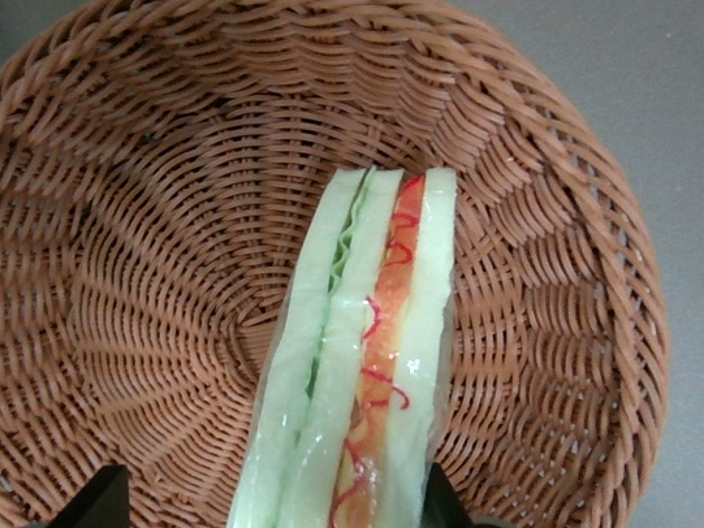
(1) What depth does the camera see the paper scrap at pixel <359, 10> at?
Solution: Not in view.
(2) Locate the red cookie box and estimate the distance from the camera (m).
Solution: Not visible.
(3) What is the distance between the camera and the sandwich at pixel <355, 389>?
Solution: Approx. 0.138 metres.
